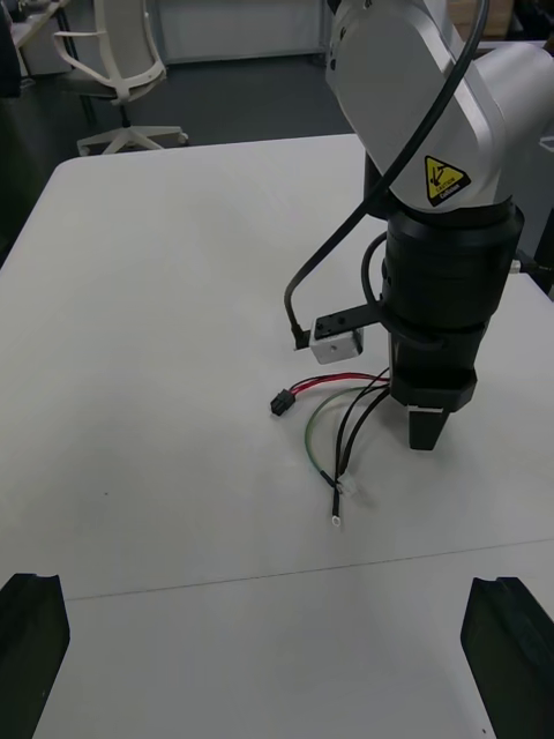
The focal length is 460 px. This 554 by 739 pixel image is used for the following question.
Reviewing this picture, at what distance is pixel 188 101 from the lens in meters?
3.641

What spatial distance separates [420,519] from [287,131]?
128.76 inches

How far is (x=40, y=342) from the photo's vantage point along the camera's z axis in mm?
530

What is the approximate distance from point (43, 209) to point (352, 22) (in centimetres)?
70.5

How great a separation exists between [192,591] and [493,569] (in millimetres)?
224

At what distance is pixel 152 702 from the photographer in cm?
28.6

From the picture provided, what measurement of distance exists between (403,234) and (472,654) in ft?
0.827

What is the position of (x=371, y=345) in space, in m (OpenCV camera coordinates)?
(0.111, -0.028, 0.504)

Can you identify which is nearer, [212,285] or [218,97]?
[212,285]

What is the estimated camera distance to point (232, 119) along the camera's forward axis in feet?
10.851

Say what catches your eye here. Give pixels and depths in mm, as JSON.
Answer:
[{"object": "small black plug", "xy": [281, 404], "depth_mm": 436}]

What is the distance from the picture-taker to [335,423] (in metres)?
0.432

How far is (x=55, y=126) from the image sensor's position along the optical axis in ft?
10.406

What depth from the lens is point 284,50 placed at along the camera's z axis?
171.08 inches

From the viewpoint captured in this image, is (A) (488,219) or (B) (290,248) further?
(B) (290,248)

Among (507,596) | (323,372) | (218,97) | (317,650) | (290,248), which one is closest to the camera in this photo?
(507,596)

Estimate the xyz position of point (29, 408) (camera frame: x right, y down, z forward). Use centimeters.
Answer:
(-24.6, 3.8, 46.0)

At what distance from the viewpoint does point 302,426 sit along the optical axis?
43.2 centimetres
